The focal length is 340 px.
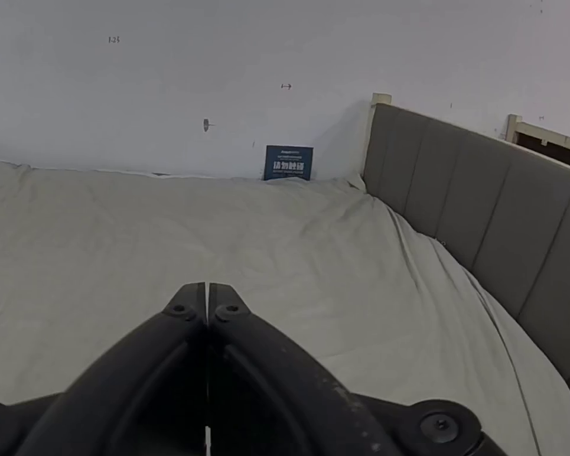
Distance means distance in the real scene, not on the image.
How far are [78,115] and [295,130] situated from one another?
31.21 inches

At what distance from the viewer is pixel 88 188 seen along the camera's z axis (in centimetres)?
87.3

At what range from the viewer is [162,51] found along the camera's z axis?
942 mm

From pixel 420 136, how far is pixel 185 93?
759 millimetres

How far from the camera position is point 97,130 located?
1011mm

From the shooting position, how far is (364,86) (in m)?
1.16

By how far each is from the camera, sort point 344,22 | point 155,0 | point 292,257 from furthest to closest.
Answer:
point 344,22 > point 155,0 > point 292,257

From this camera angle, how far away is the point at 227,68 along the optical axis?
3.343ft

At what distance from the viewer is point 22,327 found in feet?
1.31

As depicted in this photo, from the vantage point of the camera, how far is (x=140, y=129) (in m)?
1.05

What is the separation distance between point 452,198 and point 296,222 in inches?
15.29

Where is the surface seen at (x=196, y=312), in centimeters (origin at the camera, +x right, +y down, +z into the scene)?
(-2.5, 2.5, 9.5)

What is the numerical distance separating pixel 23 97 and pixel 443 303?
55.04 inches

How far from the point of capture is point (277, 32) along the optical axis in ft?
3.27

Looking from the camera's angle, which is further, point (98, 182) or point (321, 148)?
point (321, 148)

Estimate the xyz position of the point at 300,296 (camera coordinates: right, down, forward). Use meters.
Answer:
(0.031, 0.124, 0.614)

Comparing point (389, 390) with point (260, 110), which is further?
point (260, 110)

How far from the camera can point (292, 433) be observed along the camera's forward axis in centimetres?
5.9

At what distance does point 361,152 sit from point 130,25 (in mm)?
946

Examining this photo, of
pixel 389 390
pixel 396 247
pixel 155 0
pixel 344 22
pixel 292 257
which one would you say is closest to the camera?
pixel 389 390

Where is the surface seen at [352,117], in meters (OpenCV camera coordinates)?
(0.264, -0.399, 1.199)

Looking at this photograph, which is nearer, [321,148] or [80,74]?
[80,74]

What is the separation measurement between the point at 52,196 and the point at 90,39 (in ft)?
1.84
